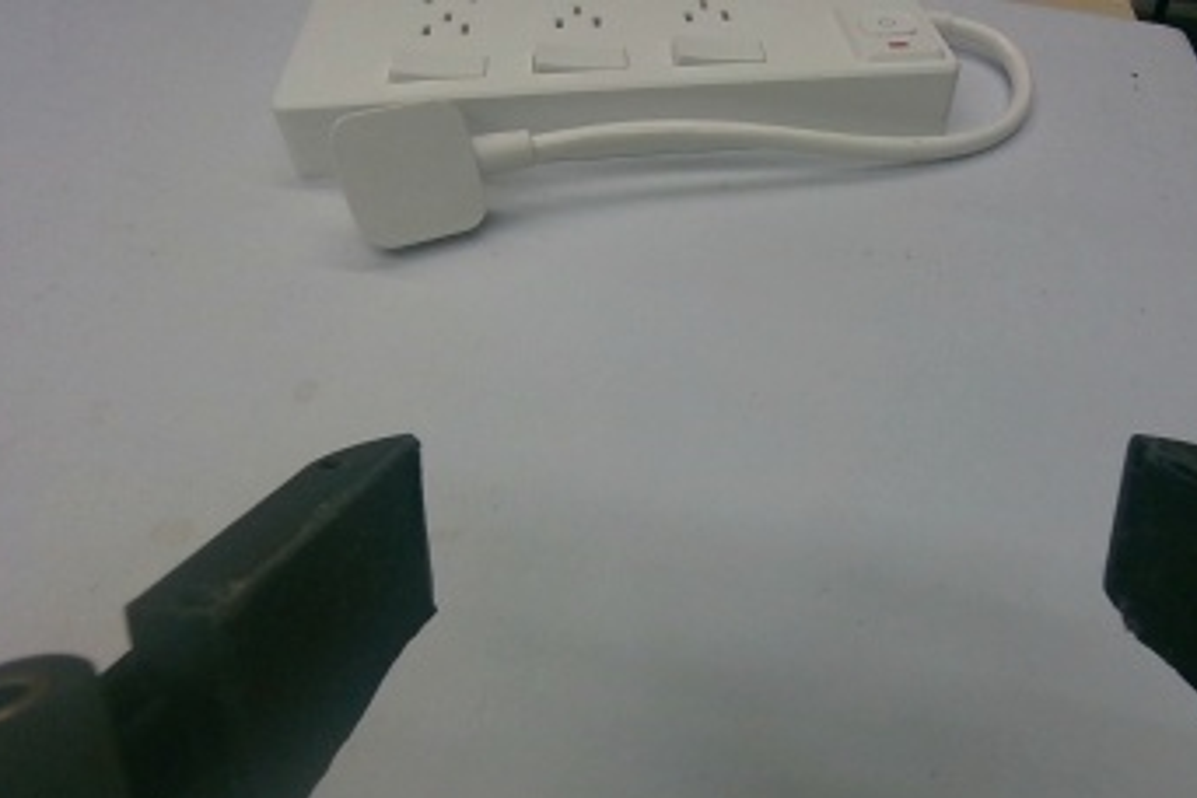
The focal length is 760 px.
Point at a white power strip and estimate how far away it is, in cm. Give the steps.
Position in the image: (684, 89)
Edges: (281, 124), (1020, 124)
Apparent span = 1020 - 281 = 739 px
True span ~ 23.7 cm
Distance = focal length * true span / apparent span = 760 * 23.7 / 739 = 24.4 cm
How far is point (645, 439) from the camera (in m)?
0.179
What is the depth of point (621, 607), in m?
0.152
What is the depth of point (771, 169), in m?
0.248
